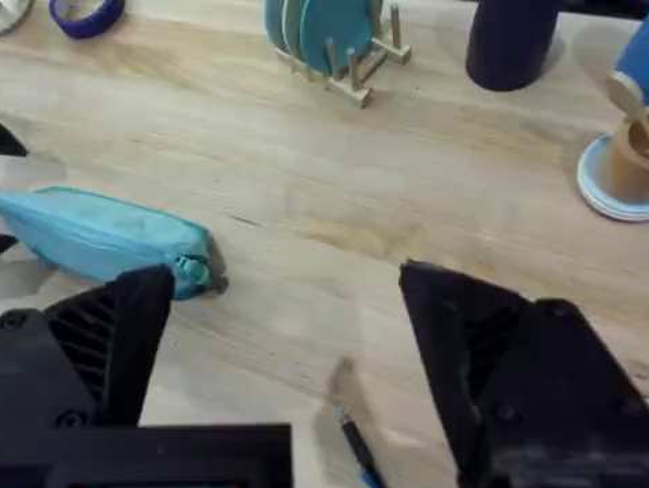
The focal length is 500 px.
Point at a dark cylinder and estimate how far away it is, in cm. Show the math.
Position in the image: (512, 40)
Endpoints: (471, 29), (547, 51)
Size in pixels = √((547 - 471)² + (51 - 29)²) = 79 px
Physical size ≈ 7.3 cm
Depth = focal length · physical size / size in pixels = 500 · 7.3 / 79 = 46.2 cm
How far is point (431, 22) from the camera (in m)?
0.550
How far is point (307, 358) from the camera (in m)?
0.448
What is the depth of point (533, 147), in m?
0.472
